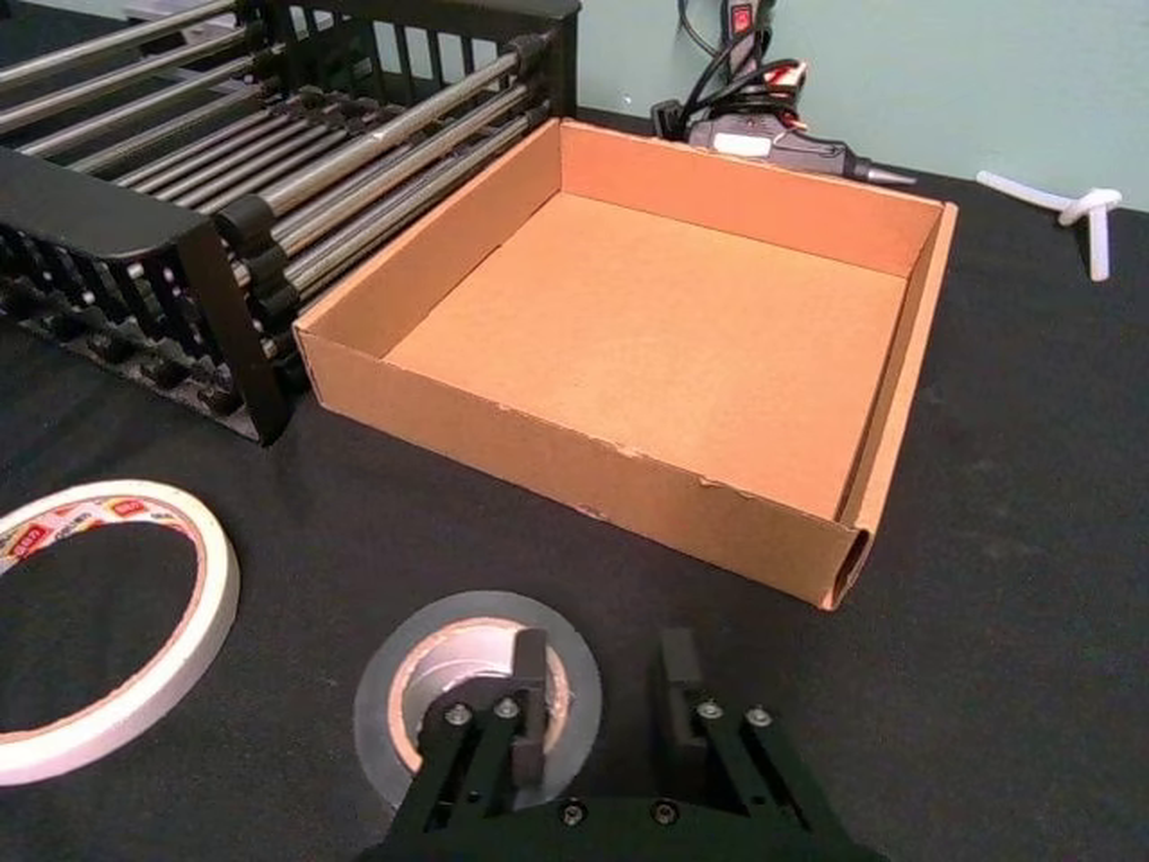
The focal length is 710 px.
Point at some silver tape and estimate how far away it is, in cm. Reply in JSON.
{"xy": [381, 706], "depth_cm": 18.3}
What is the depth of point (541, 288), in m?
0.329
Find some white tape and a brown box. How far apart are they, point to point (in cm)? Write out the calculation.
White tape: pixel (106, 618), depth ≈ 21.2 cm
Brown box: pixel (595, 473), depth ≈ 22.2 cm
Gap in the image plane ≈ 15.4 cm
Depth gap = 22.2 - 21.2 = 1.0 cm
Straight-line distance = √(gap in the image plane² + depth gap²) = √(15.4² + 1.0²) = 15.4 cm
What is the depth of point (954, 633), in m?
0.208
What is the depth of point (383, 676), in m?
0.188
